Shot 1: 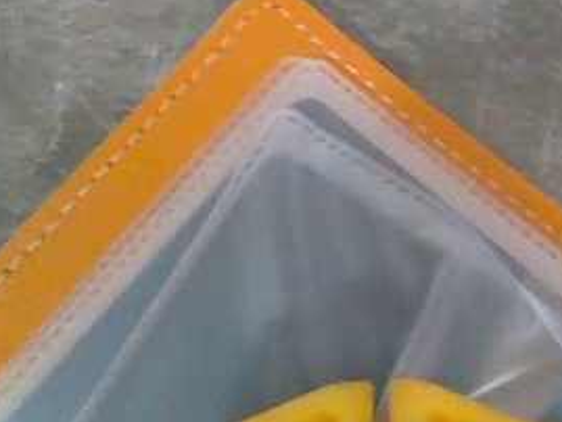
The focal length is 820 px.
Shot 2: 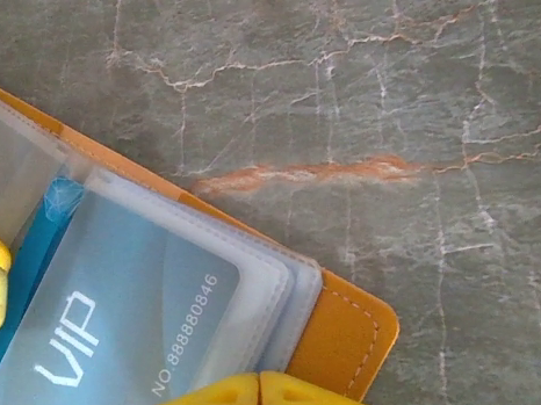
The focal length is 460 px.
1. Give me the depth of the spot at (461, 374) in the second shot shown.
About 8.7 cm.
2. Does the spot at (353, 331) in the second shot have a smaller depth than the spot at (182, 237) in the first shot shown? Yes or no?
Yes.
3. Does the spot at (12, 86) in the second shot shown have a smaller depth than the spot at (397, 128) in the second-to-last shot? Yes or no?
No.
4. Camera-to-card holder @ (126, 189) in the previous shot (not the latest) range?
About 11.5 cm.
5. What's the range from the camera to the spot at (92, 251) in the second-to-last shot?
About 11.5 cm.
